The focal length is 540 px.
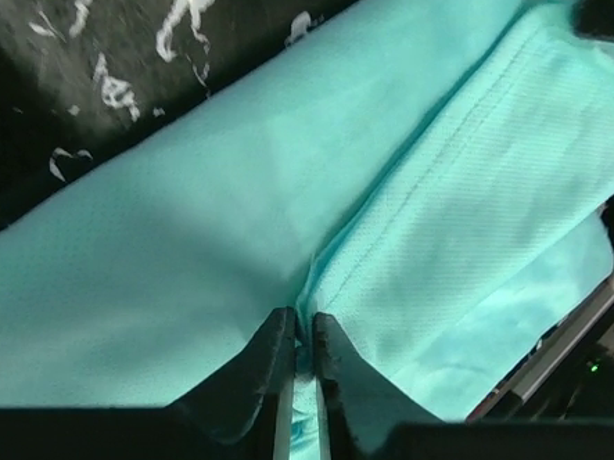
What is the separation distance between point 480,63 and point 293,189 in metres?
0.075

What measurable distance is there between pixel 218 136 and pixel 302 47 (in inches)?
1.19

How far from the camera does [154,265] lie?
0.126 metres

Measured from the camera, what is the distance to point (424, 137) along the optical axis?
163mm

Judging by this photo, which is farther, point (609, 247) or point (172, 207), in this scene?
point (609, 247)

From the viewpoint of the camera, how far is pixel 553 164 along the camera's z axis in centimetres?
19.5

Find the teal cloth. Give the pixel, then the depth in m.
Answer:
(143, 262), 0.124 m

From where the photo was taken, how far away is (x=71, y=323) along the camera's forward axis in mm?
118

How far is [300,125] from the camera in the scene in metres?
0.136

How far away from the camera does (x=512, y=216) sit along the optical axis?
192 millimetres

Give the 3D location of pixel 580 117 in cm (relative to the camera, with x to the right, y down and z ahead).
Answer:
(9.7, -4.0, 19.2)

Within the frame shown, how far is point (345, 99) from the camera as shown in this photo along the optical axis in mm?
142

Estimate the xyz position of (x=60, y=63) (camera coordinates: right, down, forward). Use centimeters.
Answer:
(-4.6, -3.1, 10.1)

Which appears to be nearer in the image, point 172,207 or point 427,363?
point 172,207

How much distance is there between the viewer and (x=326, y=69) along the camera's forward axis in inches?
5.27

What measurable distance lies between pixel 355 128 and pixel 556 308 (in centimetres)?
19.7

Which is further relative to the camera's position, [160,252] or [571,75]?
[571,75]

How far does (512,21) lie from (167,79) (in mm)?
114
